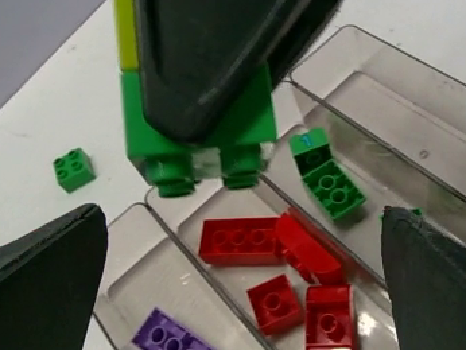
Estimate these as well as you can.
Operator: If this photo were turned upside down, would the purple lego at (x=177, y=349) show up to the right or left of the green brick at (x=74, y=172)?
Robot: left
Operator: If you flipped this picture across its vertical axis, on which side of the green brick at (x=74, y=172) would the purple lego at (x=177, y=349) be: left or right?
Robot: left
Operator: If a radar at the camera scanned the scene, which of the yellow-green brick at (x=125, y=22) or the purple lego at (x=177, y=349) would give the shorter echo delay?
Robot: the yellow-green brick
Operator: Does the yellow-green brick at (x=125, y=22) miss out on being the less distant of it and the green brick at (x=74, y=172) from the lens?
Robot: no
